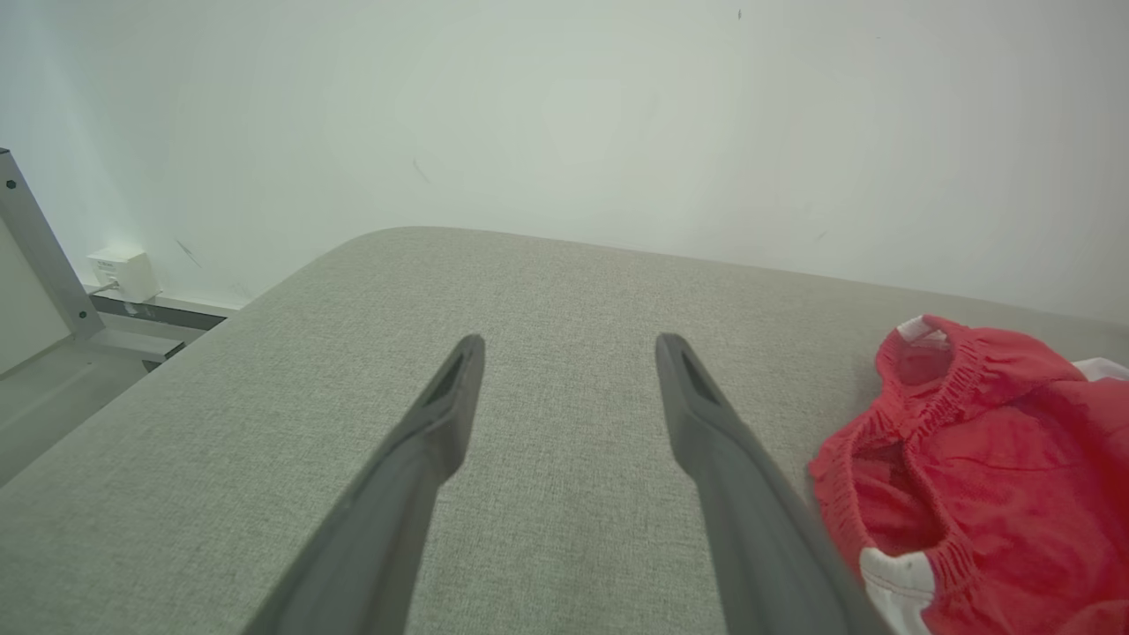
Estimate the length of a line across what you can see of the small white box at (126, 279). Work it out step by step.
Real span ≈ 10.5 cm
Endpoints: (114, 248), (136, 302)
Span in pixels = sqrt((136 - 114)^2 + (302 - 248)^2) = 58 px
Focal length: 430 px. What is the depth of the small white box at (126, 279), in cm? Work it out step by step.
Distance from the camera = focal length * real span / span in pixels = 430 * 10.5 / 58 = 77.8 cm
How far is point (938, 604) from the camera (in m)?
0.148
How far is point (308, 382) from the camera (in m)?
0.260
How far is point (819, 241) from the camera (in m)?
0.596
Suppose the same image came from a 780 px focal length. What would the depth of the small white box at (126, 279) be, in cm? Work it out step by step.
Distance from the camera = focal length * real span / span in pixels = 780 * 10.5 / 58 = 141.2 cm
